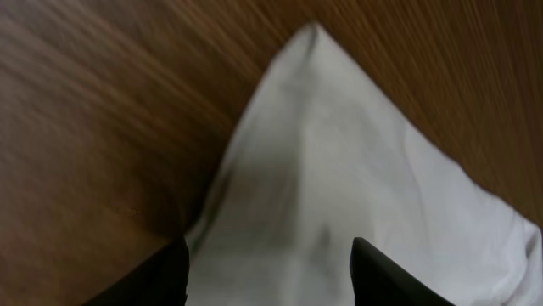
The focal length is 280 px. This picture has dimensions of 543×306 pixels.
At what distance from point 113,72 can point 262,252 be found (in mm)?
93

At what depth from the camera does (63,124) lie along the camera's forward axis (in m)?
0.08

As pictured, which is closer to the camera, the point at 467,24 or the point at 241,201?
the point at 241,201

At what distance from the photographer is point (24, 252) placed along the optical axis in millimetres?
86

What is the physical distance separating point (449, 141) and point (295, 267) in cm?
12.5

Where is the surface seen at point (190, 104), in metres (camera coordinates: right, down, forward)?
(-0.028, -0.017, 0.096)

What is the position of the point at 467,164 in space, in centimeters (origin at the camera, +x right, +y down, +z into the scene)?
(13.8, 0.8, 19.2)

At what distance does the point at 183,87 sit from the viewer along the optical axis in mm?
93

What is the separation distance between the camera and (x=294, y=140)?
0.394ft

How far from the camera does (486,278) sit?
0.859 ft

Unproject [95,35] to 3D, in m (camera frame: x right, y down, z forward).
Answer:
(-0.051, -0.034, 0.079)

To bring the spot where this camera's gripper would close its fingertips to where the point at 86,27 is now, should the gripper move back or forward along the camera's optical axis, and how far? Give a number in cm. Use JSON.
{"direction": "back", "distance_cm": 1.8}

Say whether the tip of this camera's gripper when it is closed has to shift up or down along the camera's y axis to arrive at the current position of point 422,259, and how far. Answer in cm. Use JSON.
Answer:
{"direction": "down", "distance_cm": 4.2}

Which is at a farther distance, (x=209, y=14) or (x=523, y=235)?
(x=523, y=235)

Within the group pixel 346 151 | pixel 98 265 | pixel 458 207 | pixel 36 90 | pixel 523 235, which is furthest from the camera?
pixel 523 235

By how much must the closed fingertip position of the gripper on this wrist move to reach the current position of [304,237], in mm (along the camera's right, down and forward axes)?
(17, 7, 40)

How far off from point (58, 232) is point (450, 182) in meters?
0.22

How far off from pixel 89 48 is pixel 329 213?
0.12 metres

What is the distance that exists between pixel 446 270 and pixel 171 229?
0.727ft

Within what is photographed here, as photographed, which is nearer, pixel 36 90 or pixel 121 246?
pixel 36 90

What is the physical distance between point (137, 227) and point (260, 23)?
86 millimetres

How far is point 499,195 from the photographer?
229 millimetres

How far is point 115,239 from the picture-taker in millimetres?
97

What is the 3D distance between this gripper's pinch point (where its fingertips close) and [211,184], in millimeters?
34

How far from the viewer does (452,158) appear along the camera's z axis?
18.2 centimetres

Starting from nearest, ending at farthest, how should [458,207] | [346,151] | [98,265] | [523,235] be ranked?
1. [98,265]
2. [346,151]
3. [458,207]
4. [523,235]

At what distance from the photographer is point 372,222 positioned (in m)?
0.16
